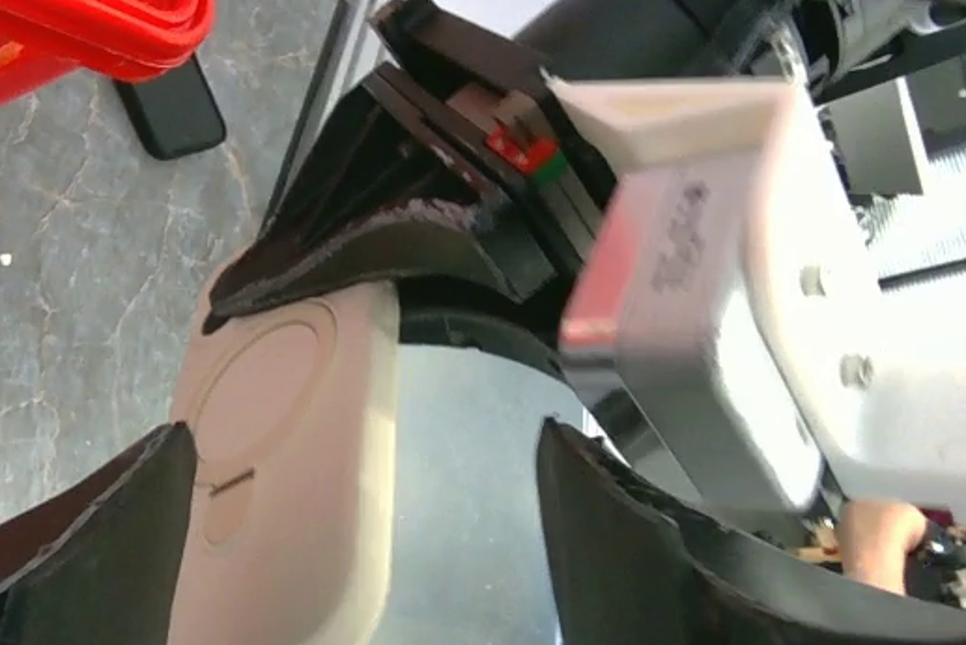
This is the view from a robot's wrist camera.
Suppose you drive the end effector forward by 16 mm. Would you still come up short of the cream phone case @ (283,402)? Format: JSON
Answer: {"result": true}
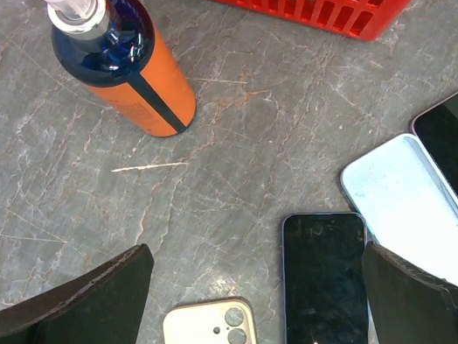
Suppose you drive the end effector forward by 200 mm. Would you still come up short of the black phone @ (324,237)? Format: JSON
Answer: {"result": false}
